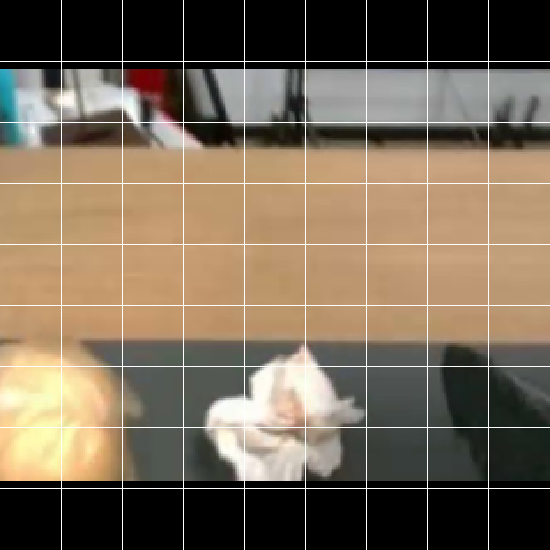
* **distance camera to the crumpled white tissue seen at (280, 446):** 282 mm
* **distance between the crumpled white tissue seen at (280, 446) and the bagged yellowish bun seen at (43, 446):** 108 mm
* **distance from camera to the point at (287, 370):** 307 mm
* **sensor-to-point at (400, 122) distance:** 2964 mm
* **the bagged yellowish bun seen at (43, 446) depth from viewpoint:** 230 mm
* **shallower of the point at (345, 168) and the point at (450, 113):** The point at (345, 168)
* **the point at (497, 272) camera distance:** 475 mm
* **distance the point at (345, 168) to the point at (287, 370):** 298 mm
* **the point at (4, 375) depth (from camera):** 238 mm
